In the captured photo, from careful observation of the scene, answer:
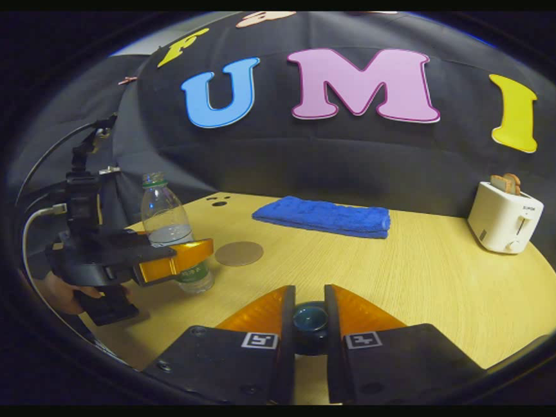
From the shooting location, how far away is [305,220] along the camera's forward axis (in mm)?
479

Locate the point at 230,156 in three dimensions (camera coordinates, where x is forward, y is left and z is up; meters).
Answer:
(0.674, 0.178, 0.215)

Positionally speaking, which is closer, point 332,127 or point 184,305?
point 184,305

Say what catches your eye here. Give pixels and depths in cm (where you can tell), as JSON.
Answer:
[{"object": "white toaster", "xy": [504, 217]}, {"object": "round coaster", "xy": [238, 253], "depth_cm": 38.6}, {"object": "folded blue towel", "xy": [324, 216], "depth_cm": 49.2}]

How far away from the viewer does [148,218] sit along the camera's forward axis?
20.5 cm

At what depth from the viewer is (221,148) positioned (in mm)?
665

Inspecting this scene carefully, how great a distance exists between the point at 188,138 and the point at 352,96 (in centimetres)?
57.8

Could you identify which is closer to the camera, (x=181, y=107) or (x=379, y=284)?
(x=379, y=284)

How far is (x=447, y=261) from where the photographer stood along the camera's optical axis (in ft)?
0.85

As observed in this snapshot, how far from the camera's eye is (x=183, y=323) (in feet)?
0.67

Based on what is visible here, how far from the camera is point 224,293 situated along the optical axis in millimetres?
272

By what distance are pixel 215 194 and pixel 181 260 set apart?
63.8 cm

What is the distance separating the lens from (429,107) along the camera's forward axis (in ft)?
0.96

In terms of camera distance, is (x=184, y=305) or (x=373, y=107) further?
(x=373, y=107)

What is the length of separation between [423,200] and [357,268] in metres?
0.36

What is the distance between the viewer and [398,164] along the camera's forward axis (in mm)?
438

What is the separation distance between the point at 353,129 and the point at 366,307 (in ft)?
1.60

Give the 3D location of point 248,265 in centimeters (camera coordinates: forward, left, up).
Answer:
(34.6, 5.8, -11.8)
